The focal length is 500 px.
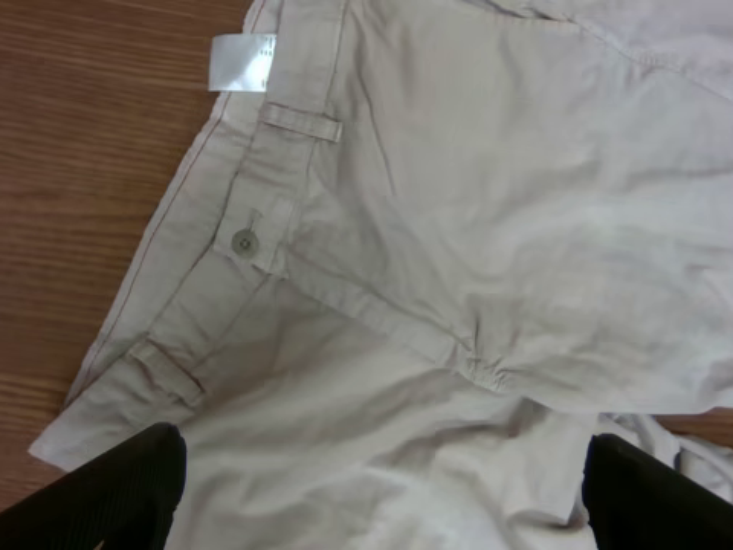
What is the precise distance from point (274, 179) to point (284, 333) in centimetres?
10.5

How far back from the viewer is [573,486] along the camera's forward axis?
368 millimetres

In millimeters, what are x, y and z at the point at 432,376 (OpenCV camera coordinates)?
(48, 73, 355)

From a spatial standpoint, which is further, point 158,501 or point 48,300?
point 48,300

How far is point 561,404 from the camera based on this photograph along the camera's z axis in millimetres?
363

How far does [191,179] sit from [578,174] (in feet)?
0.883

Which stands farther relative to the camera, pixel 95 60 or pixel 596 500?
pixel 95 60

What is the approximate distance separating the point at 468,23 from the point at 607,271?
0.203 meters

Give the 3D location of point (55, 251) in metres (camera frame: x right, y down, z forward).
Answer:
(-0.202, -0.015, 0.330)

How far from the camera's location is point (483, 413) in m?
0.359

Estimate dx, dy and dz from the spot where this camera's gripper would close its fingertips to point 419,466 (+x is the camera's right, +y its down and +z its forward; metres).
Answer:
(0.035, 0.105, 0.263)

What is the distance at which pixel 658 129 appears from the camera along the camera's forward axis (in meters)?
0.354

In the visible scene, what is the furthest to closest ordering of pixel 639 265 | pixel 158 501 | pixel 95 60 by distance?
pixel 639 265, pixel 95 60, pixel 158 501

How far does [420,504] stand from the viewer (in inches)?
14.15

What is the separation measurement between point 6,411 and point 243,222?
0.655 feet

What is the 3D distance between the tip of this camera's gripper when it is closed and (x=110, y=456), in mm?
47

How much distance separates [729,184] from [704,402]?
16.9 centimetres

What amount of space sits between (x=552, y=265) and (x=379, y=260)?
12.6 centimetres

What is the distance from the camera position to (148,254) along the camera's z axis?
1.097 feet

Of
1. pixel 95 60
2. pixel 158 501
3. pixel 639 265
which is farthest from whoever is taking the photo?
pixel 639 265

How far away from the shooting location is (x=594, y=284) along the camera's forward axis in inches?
14.11

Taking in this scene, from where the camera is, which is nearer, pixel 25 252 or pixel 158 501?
pixel 158 501

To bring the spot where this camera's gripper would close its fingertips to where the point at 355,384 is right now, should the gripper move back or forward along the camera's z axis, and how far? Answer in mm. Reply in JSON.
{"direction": "forward", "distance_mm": 256}

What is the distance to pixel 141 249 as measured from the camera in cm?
33.3

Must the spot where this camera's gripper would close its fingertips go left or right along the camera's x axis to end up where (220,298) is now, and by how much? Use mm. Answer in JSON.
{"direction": "left", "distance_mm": 102}

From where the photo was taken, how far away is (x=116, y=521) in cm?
7.6

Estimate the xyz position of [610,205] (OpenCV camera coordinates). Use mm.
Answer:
(179, -51, 355)
